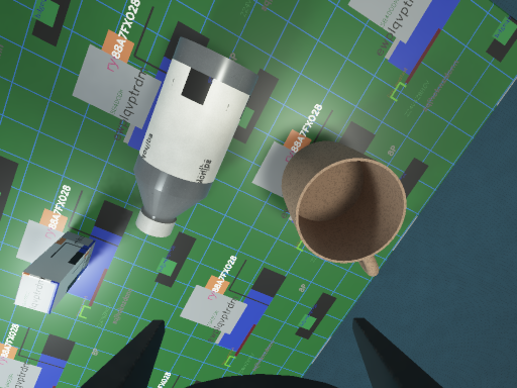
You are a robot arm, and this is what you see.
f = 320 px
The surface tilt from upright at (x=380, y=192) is 1°.
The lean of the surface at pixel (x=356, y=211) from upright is 2°.
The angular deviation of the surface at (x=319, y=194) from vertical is 90°.
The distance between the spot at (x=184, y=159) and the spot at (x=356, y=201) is 17.1 centimetres.
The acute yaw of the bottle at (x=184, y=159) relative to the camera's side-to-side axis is 65°.
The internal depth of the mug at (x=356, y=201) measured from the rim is 7.2 centimetres.
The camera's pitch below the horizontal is 70°.
